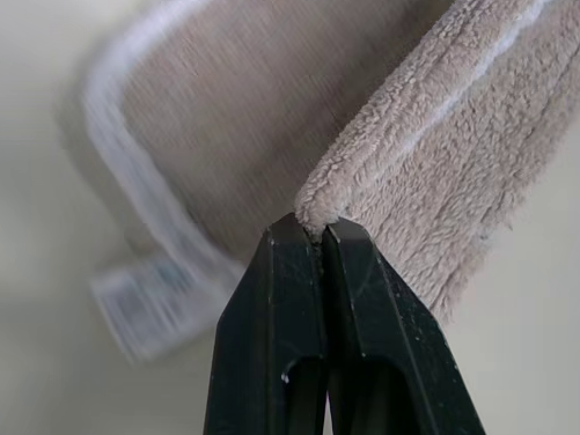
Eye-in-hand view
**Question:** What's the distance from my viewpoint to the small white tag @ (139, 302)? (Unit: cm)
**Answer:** The depth is 12.5 cm.

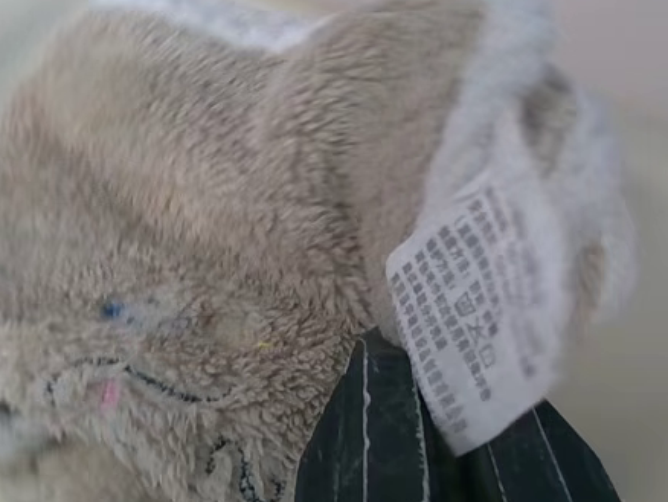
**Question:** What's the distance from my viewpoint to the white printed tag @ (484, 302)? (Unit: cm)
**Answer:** The depth is 6.7 cm.

